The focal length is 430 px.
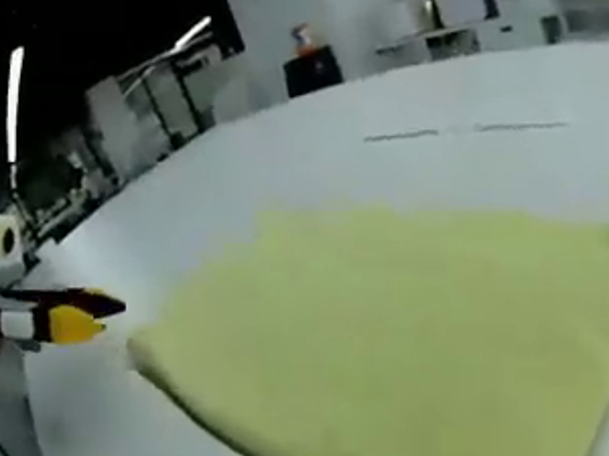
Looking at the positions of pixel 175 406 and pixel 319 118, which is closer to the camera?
pixel 175 406

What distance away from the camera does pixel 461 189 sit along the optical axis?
0.359 m

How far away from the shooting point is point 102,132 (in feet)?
17.628

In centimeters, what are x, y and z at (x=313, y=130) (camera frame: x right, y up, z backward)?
(1.1, 19.6, -86.2)

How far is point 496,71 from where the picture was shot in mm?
742

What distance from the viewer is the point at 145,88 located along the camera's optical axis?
18.503 feet

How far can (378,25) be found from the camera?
2832 millimetres

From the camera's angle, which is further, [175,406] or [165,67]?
[165,67]

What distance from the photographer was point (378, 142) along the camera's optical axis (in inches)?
23.37

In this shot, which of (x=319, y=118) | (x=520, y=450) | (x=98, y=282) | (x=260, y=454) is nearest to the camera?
(x=520, y=450)

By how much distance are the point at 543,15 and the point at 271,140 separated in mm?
1823

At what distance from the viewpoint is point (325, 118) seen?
921 mm

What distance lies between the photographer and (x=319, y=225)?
0.405m

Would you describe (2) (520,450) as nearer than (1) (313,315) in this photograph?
Yes

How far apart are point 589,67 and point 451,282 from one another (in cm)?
58.6

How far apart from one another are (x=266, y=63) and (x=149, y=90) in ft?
10.152

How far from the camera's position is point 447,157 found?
17.34 inches

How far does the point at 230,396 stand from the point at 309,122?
0.795m

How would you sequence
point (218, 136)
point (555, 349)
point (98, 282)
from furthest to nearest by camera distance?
1. point (218, 136)
2. point (98, 282)
3. point (555, 349)

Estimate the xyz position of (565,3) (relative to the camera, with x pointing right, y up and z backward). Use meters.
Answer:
(1.203, 1.242, -1.710)

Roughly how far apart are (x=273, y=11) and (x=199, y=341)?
127.37 inches

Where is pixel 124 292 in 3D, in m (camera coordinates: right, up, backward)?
(-0.256, -0.077, -0.562)

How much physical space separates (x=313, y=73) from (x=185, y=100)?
3718mm
